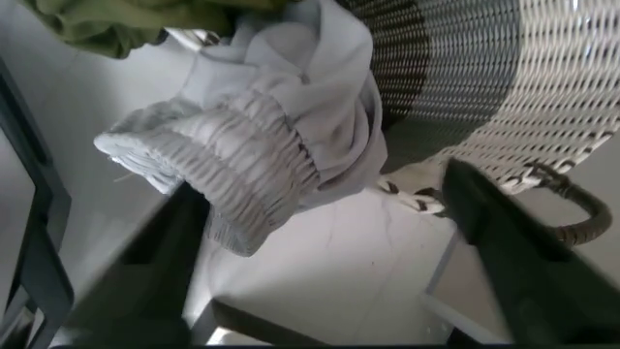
Is it the case that the spot at [84, 234] is closer to the camera than the spot at [456, 301]? -> Yes
distance the spot at [201, 278] and the spot at [455, 136]
In inches, please. -> 20.7 inches
what is distance between the spot at [600, 229] and the spot at [84, 234]
In inches, please. -> 26.0 inches
How far does the spot at [201, 278] lie from the point of view of this shot, in inches? -> 24.3 inches
Let me know whether the spot at [586, 98] is farther from the camera than 30 inches. -> No
From the camera, how far is the spot at [129, 206], in inches? -> 21.3 inches
